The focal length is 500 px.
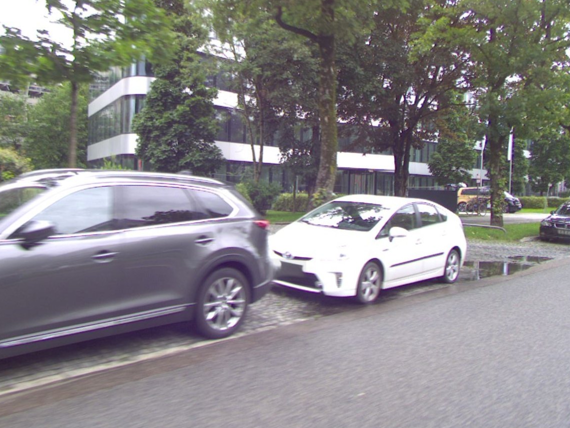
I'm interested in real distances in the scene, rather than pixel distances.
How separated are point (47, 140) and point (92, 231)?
41.8 meters

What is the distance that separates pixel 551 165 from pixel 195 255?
70.7 m

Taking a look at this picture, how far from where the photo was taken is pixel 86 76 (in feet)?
22.0

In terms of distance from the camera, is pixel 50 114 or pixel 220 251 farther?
pixel 50 114

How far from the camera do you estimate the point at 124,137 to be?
28350mm

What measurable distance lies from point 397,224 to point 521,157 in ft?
176

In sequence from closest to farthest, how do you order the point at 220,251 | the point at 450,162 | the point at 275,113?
the point at 220,251
the point at 275,113
the point at 450,162

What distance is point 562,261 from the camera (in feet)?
43.1

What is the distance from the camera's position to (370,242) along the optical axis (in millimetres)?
7472

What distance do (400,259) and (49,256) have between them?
554 centimetres

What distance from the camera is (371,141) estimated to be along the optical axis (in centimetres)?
2886

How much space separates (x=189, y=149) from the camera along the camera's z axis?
86.7 feet

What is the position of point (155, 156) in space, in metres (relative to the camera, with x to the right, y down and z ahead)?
(-6.34, -2.71, 23.62)

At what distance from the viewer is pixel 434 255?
8838 mm

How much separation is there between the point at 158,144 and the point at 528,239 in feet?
51.9

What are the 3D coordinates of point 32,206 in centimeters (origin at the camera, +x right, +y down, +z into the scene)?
(-208, -6, 385)

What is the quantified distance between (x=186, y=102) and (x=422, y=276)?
18065mm

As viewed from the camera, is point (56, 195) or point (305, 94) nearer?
point (56, 195)

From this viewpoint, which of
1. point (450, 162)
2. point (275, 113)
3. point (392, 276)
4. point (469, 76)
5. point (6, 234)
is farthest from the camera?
point (450, 162)

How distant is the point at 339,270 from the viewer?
22.9 ft

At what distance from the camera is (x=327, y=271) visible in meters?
7.07

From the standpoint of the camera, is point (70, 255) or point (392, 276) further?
point (392, 276)

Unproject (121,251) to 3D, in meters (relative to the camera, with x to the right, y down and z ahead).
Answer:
(-1.46, 0.32, 4.29)
